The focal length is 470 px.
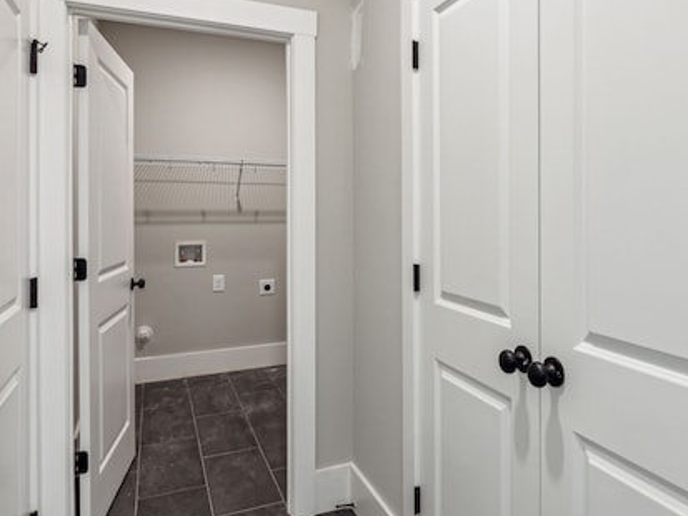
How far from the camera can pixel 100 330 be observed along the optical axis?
209 cm

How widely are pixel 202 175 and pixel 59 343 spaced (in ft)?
7.13

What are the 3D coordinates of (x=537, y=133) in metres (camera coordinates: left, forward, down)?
(-0.44, 1.00, -0.28)

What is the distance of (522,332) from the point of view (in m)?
1.10

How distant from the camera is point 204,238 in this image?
3.83 m

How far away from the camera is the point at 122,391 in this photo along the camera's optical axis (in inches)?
96.2

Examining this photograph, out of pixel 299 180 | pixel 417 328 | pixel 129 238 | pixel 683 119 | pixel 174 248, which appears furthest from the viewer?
pixel 174 248

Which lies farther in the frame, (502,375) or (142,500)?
(142,500)

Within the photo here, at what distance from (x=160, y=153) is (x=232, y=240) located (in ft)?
2.71

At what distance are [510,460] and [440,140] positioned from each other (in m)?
0.89

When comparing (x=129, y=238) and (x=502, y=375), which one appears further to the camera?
(x=129, y=238)

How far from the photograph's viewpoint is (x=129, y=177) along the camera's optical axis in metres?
2.54

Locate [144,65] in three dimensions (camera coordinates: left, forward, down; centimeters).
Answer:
(143, 354, -141)

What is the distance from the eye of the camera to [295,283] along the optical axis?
207cm

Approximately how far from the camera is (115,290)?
2.29m

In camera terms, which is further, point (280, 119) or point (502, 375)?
point (280, 119)

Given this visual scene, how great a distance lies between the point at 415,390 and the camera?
1.57 m

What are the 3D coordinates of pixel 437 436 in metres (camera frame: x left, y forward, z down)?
(-0.30, 1.48, 0.55)

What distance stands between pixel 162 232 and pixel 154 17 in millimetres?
2096

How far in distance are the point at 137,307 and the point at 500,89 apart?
10.7ft

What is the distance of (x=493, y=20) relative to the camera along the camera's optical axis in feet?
3.66

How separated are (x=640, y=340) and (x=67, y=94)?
1.93 meters

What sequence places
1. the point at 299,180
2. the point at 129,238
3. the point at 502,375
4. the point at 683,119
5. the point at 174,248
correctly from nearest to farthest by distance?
the point at 683,119 < the point at 502,375 < the point at 299,180 < the point at 129,238 < the point at 174,248
